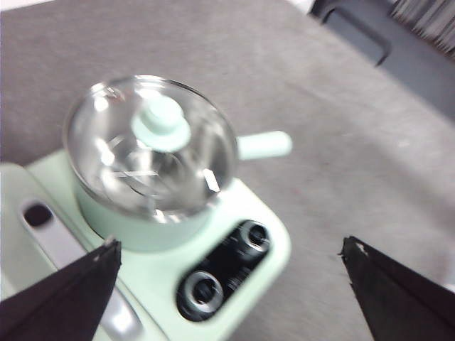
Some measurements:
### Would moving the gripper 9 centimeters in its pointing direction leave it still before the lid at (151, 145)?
Yes.

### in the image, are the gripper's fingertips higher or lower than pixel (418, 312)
Higher.

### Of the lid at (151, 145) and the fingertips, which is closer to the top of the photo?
The lid at (151, 145).

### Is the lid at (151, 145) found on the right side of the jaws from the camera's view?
No.

